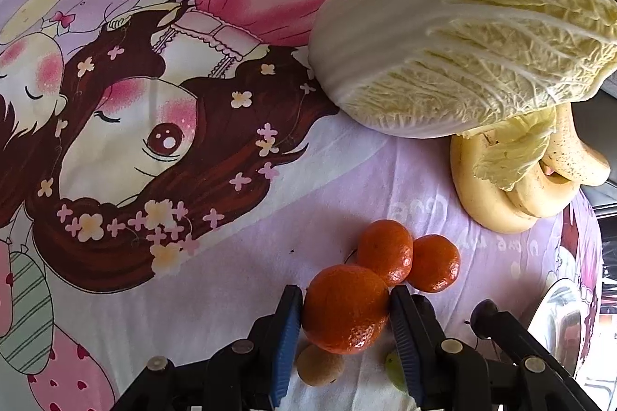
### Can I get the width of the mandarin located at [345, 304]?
I'd say 0.036 m.

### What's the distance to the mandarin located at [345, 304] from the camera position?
It's roughly 0.109 m from the lens.

